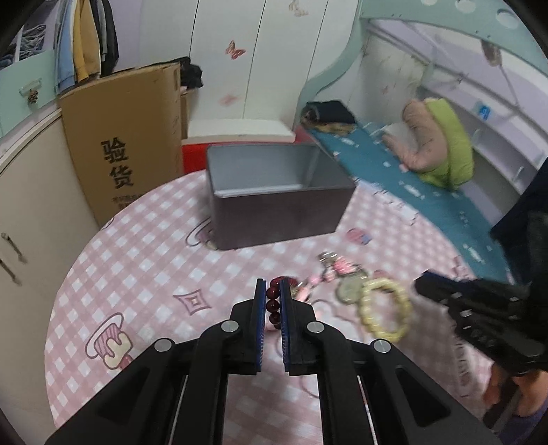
What is the true 3D distance from the point at <131, 313> to the point at <236, 209>?
13.2 centimetres.
Please compare the point at <274, 388> and the point at <208, 383> and say which is nearer to the camera.
The point at <208, 383>.
Tell me the distance from the camera to the point at <168, 279>.
17.7 centimetres.
What distance is the point at <131, 313> from the camera at?
14.5 centimetres.
The point at <340, 60> — depth?
117.0 centimetres.
What's the spatial distance between the point at <208, 383> and the point at <274, 388>?
11.7 centimetres.
Are the camera and the point at <221, 169> separated by more than 54 centimetres?
Nope.
